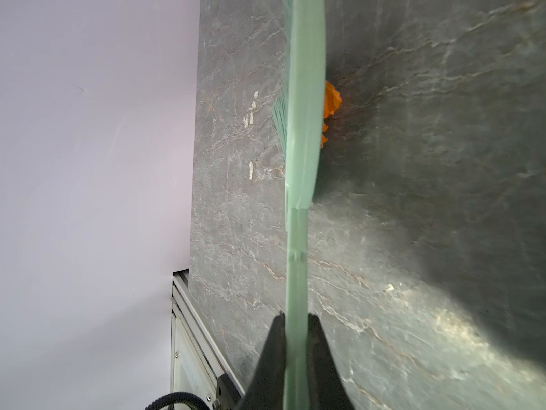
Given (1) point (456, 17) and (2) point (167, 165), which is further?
(2) point (167, 165)

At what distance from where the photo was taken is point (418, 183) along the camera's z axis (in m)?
0.111

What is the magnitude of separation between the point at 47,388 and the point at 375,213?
23.73 inches

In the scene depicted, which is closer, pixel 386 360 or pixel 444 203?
pixel 444 203

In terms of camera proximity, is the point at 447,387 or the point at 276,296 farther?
the point at 276,296

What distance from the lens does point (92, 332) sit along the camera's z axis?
17.41 inches

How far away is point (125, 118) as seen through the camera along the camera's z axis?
1.194ft

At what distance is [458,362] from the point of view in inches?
4.04

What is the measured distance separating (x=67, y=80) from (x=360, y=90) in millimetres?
383

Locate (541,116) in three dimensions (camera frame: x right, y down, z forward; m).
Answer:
(0.100, -0.031, 0.075)

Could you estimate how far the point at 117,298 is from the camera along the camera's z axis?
0.445m

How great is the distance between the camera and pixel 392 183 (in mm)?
122

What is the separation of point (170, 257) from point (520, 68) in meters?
0.510

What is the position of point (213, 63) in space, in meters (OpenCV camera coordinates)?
(-0.074, -0.168, 0.295)

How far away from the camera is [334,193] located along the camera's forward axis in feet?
0.505

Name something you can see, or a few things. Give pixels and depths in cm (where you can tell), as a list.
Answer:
- table [424,178]: 10.9 cm
- mint-green brush [303,142]

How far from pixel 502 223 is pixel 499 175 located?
0.019m

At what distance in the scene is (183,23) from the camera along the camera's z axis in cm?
34.9
